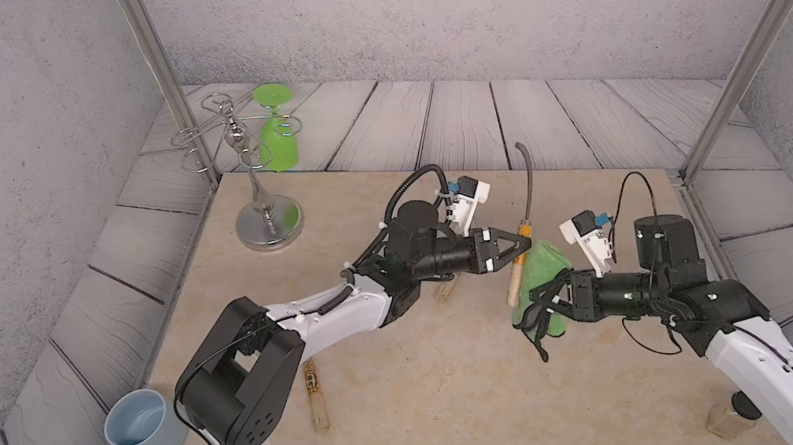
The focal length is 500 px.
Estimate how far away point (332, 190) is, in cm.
121.0
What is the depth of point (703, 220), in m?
1.205
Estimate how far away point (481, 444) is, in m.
0.832
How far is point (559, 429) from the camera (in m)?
0.849
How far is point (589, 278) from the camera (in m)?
0.647
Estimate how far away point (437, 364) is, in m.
0.924
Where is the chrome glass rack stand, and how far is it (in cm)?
(273, 224), 113.5 cm
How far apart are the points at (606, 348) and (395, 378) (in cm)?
39.7
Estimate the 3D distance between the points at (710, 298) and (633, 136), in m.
0.732
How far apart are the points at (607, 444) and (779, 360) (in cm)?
42.7
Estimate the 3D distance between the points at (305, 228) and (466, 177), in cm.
51.4
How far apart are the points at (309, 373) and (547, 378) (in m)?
0.428
